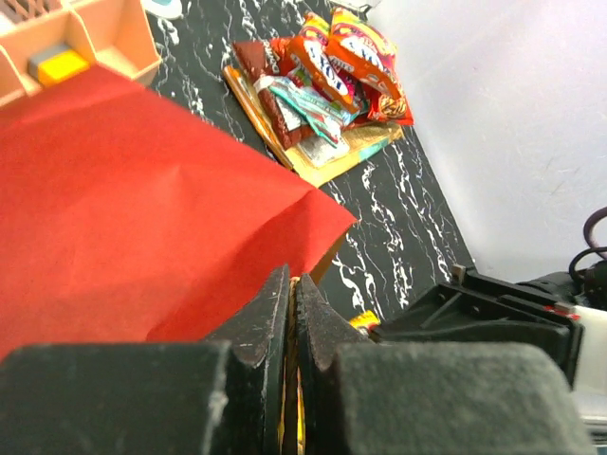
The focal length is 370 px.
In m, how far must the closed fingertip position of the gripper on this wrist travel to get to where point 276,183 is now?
0.075

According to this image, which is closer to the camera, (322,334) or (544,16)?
(322,334)

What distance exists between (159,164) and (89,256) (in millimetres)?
62

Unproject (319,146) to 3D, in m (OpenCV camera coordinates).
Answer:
(0.036, -0.134, 0.596)

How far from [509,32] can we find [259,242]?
2.575 ft

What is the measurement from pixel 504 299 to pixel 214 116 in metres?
0.413

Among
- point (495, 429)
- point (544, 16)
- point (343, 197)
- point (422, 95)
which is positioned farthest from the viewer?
point (422, 95)

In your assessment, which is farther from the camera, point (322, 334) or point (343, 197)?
point (343, 197)

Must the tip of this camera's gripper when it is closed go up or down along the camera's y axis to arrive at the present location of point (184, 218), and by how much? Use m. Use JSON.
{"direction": "up", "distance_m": 0.025}

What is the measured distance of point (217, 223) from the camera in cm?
19.6

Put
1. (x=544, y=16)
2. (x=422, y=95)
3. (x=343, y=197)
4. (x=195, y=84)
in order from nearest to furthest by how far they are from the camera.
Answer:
(x=195, y=84) → (x=343, y=197) → (x=544, y=16) → (x=422, y=95)

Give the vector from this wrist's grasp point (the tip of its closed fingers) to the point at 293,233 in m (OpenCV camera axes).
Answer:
(0.000, -0.017, 0.035)

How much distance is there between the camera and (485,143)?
775 millimetres

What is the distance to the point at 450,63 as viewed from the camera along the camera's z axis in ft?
2.654

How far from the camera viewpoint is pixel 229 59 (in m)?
0.568

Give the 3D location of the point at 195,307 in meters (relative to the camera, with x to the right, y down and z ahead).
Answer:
(-0.049, 0.037, 0.179)

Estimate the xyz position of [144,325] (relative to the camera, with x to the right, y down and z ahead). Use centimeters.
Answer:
(-7.2, 4.5, 17.5)

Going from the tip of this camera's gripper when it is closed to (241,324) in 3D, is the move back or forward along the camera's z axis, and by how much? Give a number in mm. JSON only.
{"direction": "back", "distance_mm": 62}

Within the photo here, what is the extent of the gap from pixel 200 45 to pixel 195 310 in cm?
48.4

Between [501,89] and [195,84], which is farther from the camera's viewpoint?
[501,89]

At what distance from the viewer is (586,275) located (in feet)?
0.961

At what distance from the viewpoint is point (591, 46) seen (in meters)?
0.632

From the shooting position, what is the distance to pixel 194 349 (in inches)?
1.29

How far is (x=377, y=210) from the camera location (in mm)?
653

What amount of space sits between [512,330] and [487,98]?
2.195 ft

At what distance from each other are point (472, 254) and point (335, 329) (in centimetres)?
81.0

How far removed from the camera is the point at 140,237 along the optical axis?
0.189m
